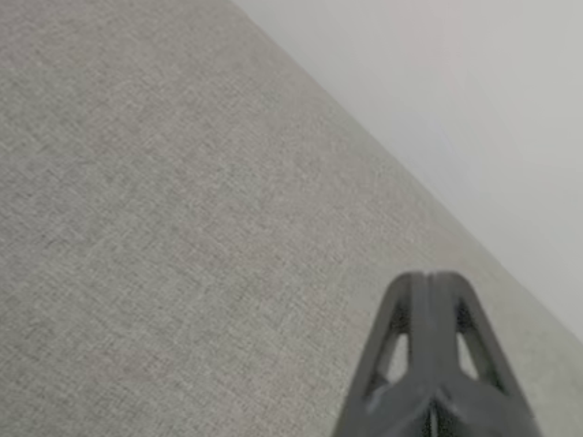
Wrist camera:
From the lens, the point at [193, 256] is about 263 mm away.
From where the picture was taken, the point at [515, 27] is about 542 mm away.
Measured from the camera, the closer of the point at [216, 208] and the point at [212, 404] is the point at [212, 404].
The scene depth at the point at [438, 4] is 549 mm.
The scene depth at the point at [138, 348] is 228 mm.
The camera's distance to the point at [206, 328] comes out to 247 mm.
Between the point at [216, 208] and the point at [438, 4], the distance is 352 mm.
